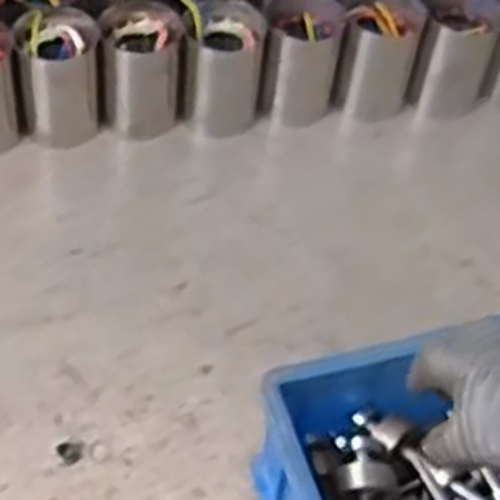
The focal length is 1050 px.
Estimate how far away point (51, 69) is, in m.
1.135
